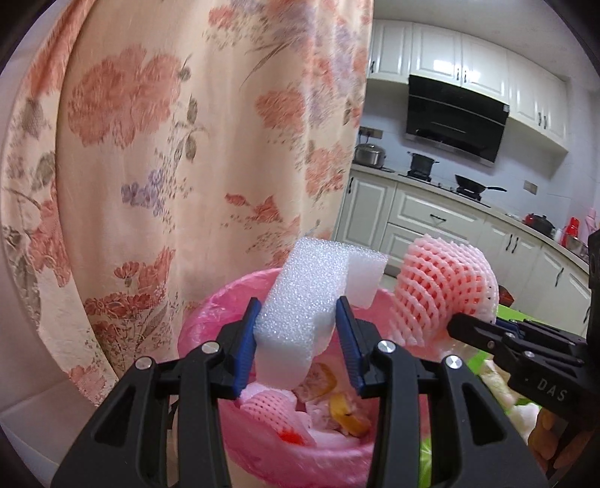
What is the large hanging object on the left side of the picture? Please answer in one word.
Curtain
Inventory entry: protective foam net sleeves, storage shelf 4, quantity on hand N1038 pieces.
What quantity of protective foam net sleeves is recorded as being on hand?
The recorded quantity on hand is N1038 pieces.
Which is at a greater distance from the camera, the thick white foam block at x=300, y=278 or the pink-lined trash bin at x=210, y=327? Answer in a sentence.
I think the pink-lined trash bin.
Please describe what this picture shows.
A black gripper holds a white foam piece above a pink-lined bin, with a floral curtain on the left and a kitchen with white cabinets in the background.
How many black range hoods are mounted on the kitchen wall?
There is one black range hood.
